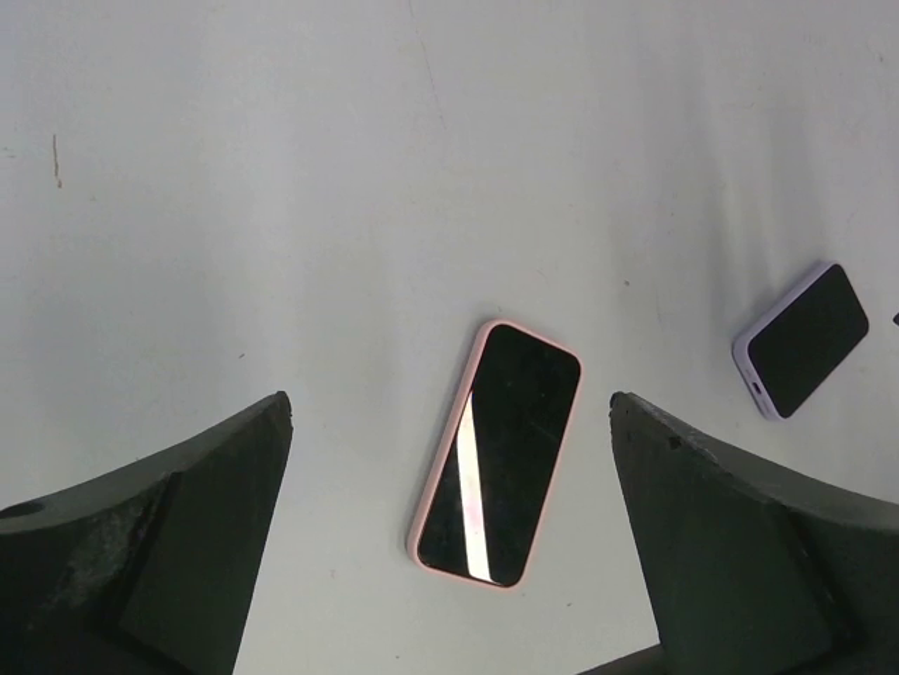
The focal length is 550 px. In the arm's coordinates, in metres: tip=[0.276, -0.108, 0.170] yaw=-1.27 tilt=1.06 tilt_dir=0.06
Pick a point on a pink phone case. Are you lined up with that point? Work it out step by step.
Pink phone case: pixel (488, 326)
Where the gripper would land if lowered vertically: (337, 411)
Offset right in the image ≈ 0.088 m
Offset up in the image ≈ 0.049 m
Image right, in the arm's axes = (cos(yaw), sin(yaw)) = (cos(-1.27), sin(-1.27)) = (0.296, -0.955)
Image up, in the arm's axes = (-sin(yaw), cos(yaw)) = (0.955, 0.296)
Move = offset right · image right + offset up · image up = 0.088 · (0.296, -0.955) + 0.049 · (0.955, 0.296) = (0.073, -0.070) m
Target = tip + move = (0.276, -0.108) + (0.073, -0.070) = (0.349, -0.178) m
Length of the move = √(0.073² + (-0.070)²) = 0.101 m
Lined up (within 0.02 m)? 0.101 ≥ 0.02, so no
